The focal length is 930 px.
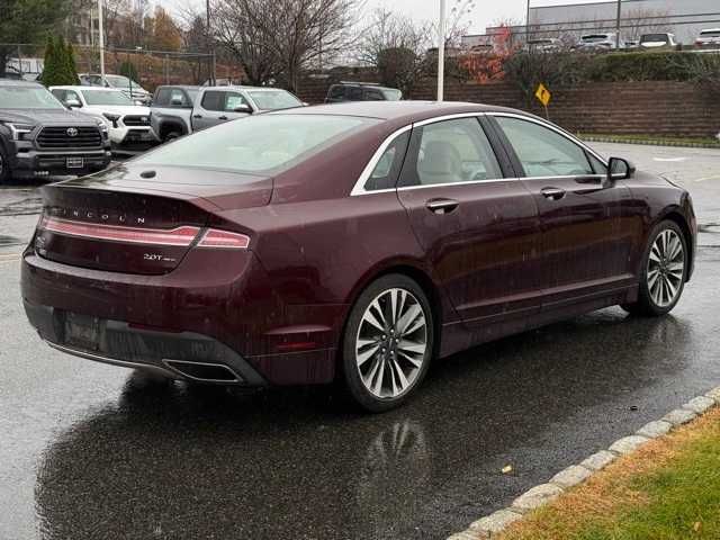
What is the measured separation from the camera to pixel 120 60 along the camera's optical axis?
183 feet

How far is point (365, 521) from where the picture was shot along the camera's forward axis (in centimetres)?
364

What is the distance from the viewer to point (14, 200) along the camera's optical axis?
1422cm

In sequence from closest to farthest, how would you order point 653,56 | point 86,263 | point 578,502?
point 578,502 → point 86,263 → point 653,56

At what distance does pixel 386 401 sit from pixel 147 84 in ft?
164

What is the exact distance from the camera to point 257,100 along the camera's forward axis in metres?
21.9

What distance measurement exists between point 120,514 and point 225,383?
33.8 inches

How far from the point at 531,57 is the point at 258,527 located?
39.3 metres

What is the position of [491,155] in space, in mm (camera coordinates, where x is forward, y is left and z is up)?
(5688, -799, 696)

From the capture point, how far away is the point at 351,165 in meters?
4.82

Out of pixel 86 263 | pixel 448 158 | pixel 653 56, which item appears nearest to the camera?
pixel 86 263

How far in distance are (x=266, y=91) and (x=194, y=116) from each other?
1.92m

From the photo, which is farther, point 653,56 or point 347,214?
point 653,56

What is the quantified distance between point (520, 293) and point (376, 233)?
51.4 inches

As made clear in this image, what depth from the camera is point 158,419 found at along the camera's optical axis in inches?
189

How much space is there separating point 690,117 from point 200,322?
3646 centimetres

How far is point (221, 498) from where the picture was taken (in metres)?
3.84

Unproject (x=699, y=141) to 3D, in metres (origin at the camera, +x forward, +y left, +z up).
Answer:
(35.22, -12.81, 4.86)

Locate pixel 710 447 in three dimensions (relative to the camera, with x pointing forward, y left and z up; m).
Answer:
(4.20, -1.58, -0.80)

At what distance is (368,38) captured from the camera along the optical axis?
144 feet

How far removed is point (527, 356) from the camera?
612cm

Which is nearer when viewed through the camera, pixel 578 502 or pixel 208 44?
pixel 578 502
